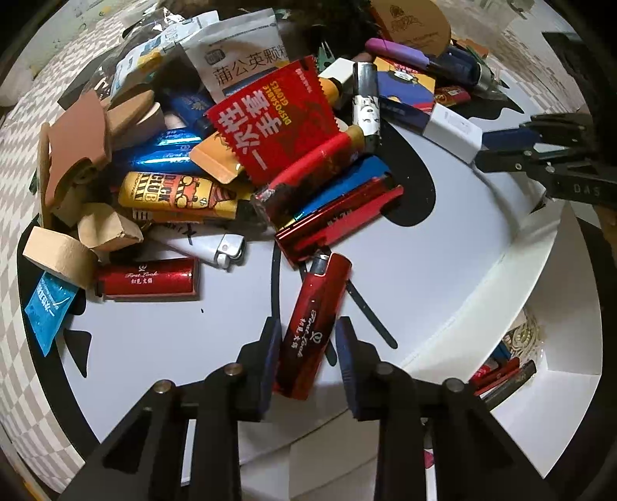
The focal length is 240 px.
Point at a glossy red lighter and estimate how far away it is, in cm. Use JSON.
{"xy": [312, 328], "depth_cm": 11.7}
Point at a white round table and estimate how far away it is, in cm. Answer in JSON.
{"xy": [444, 247], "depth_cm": 13.6}
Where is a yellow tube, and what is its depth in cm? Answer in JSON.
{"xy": [177, 197], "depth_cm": 10.4}
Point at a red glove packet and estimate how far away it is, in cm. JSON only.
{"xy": [278, 123], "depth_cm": 10.1}
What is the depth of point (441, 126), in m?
0.13
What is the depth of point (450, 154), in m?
0.15
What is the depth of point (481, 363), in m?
0.08
